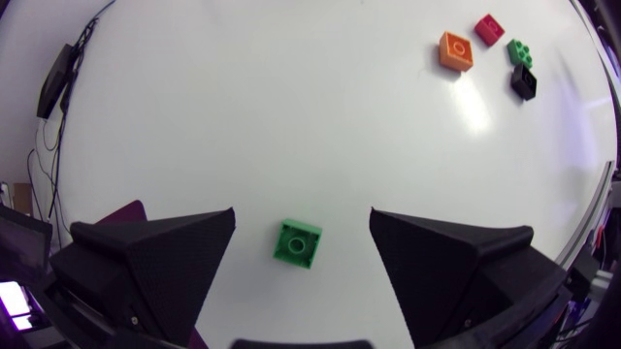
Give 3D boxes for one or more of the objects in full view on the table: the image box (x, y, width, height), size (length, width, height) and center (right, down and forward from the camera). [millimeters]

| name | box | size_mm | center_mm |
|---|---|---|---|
| orange toy block | [440, 32, 34, 40] | [39, 36, 23] | [148, -117, 162] |
| green toy block | [274, 219, 48, 50] | [36, 34, 22] | [-10, 56, 177] |

